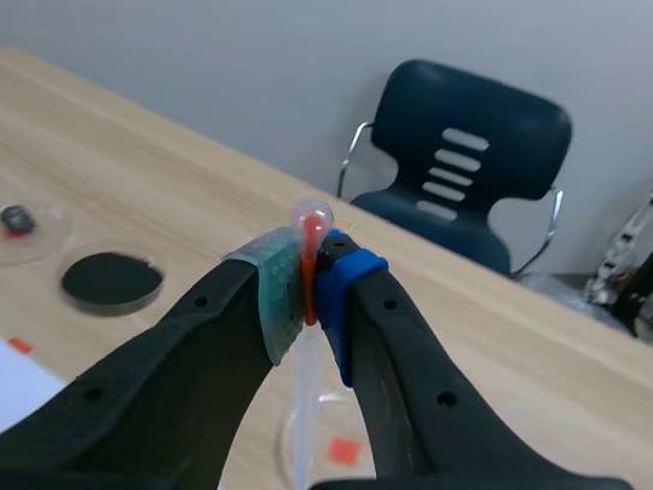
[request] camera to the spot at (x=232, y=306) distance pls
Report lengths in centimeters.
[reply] 8.8 centimeters
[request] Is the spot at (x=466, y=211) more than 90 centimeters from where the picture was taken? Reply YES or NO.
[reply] YES
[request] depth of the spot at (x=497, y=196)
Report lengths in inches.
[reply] 46.3 inches
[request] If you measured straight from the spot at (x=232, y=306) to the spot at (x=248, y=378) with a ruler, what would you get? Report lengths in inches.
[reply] 0.8 inches
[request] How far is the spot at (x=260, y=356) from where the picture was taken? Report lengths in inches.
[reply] 4.1 inches
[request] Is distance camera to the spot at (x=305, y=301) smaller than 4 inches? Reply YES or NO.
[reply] NO
